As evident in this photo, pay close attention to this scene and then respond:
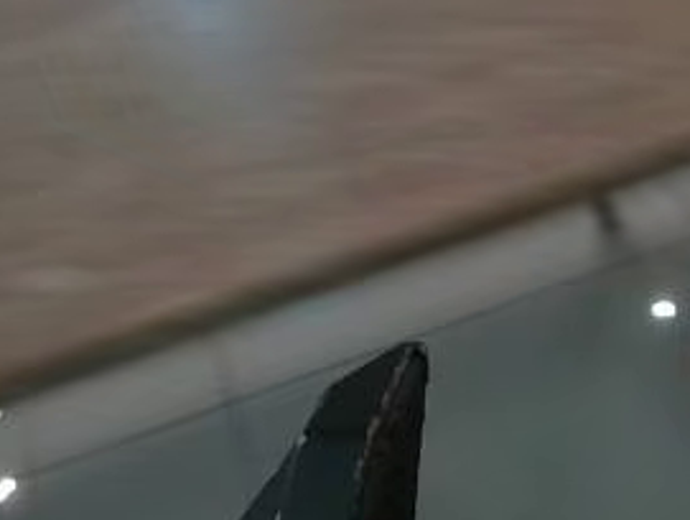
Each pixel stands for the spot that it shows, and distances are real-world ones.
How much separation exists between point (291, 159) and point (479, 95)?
4.1cm

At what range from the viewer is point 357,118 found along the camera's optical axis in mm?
225

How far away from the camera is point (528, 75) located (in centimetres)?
22.2

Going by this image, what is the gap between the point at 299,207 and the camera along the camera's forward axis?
0.21 metres

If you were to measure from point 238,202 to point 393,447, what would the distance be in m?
0.13

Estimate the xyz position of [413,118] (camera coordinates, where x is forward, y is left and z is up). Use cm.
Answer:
(22.1, -1.5, 3.0)

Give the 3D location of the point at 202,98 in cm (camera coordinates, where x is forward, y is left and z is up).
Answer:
(24.1, 3.0, 3.6)

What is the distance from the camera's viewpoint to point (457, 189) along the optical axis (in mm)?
204

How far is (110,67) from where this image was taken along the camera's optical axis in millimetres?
257

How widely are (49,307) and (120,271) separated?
0.045ft

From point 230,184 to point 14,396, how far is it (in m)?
0.06

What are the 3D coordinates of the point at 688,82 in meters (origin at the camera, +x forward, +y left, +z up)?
(0.210, -0.072, 0.037)

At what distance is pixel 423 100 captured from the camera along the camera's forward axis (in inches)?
8.83

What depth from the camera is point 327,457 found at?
0.292ft

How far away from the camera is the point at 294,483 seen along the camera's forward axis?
0.09 metres

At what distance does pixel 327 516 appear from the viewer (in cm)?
8.1
